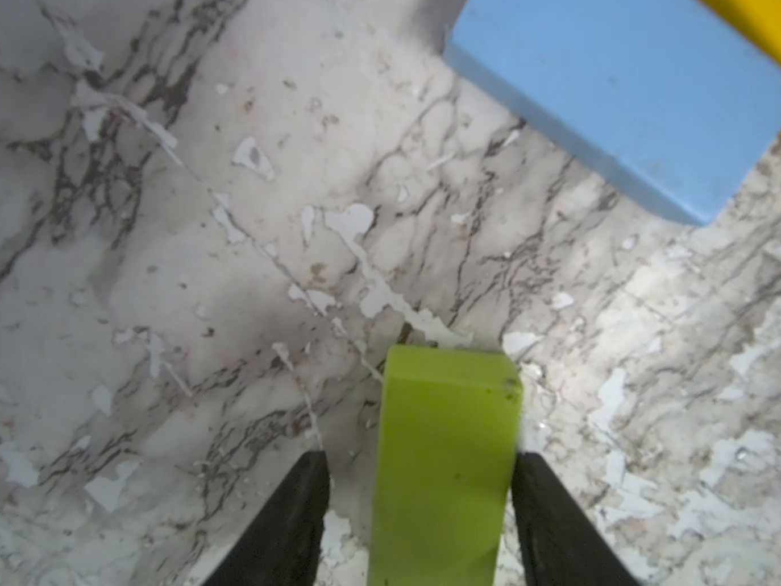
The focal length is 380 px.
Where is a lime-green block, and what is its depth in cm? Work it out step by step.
Pixel: (451, 402)
Edge pixels: (377, 464), (510, 477)
Span in the image = sqrt((510 - 377)^2 + (477 - 464)^2) = 134 px
True span ≈ 2.9 cm
Distance = focal length * true span / span in the image = 380 * 2.9 / 134 = 8.2 cm
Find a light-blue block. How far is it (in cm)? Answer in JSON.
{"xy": [587, 41], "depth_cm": 7.1}
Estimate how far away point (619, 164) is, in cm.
7.4
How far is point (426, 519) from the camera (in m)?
0.09
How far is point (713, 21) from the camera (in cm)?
6.9
